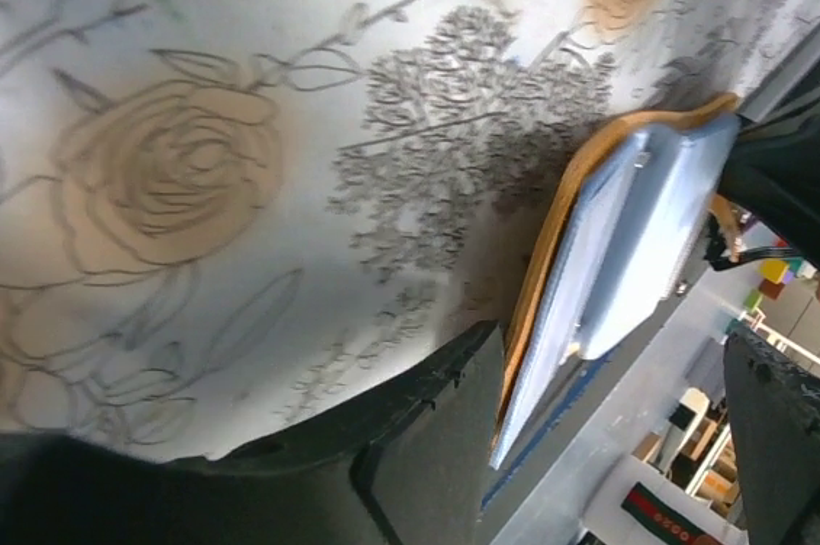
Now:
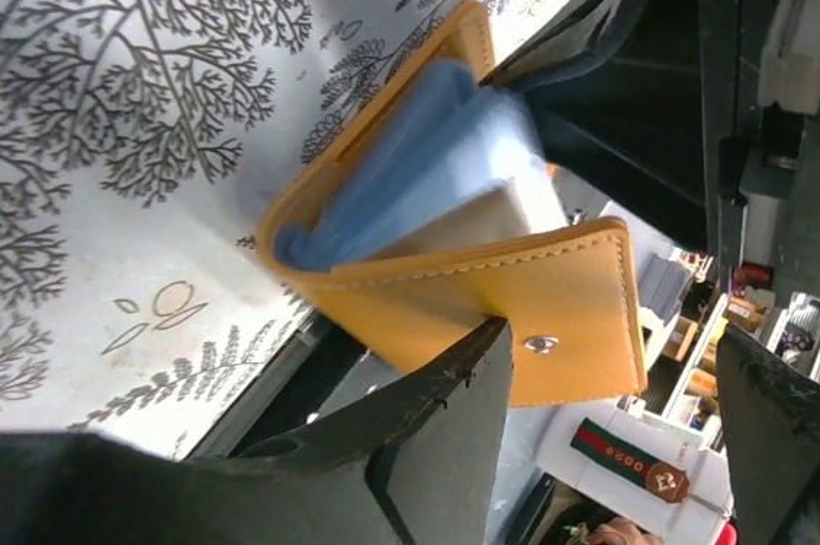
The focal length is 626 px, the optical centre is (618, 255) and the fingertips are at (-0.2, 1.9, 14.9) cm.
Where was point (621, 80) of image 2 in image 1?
[810, 158]
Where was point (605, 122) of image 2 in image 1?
[791, 181]
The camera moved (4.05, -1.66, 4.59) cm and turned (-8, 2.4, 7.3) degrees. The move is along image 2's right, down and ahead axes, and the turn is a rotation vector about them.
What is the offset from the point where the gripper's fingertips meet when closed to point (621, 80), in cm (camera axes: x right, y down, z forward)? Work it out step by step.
Match in image 1: (810, 158)
Lens distortion: small
Without the rotation = (810, 158) rotated by (8, -2.4, -7.3) degrees = (768, 45)
Parallax in x = 768 − 621 = 147 px
Pixels from centre = 768 − 618 = 150 px
Depth = (focal length × move right − pixels from centre × move ahead) ÷ parallax = (626 × 4.05 − 150 × 4.59) ÷ 147 = (2535.3 − 688.5) ÷ 147 = 1846.8 ÷ 147 = 12.6 cm
Right of the camera = (x − centre x) × depth ÷ focal length = (621 − 618) × 12.6 ÷ 626 = 0.1 cm
Down from the camera = (y − centre y) × depth ÷ focal length = (80 − 255) × 12.6 ÷ 626 = -3.5 cm
From the fingertips = (right, down, depth) − fingertips = (0.1, -3.5, 12.6) − (-0.2, 1.9, 14.9) = (0.3, -5.4, -2.3) cm
Between the fingers? no
